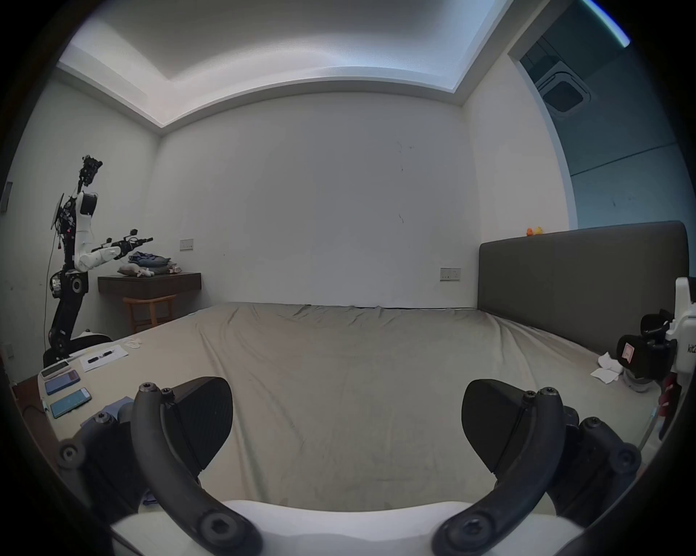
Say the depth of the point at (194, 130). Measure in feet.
4.4 feet.
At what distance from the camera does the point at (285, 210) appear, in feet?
4.6 feet.
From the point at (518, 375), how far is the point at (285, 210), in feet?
5.2 feet.
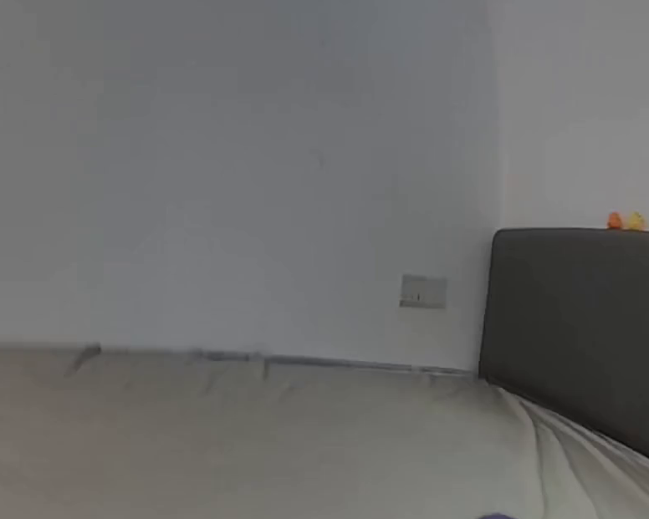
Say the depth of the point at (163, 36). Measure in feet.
4.4 feet.
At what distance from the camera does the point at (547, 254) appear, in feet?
4.5 feet.
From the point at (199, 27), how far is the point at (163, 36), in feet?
0.4 feet.
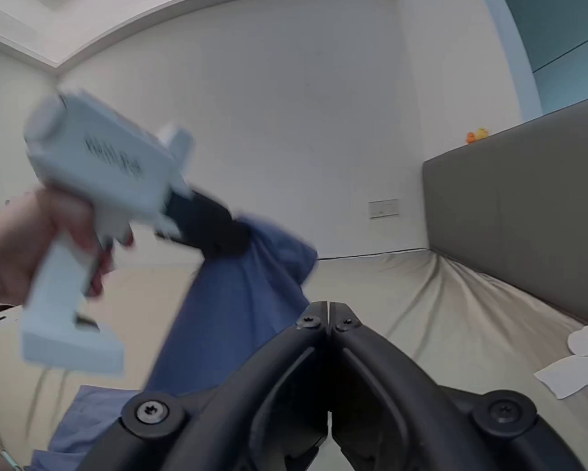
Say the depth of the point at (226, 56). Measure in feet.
4.5 feet.
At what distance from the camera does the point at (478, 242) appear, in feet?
2.6 feet.
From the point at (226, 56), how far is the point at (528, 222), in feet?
5.9 feet.
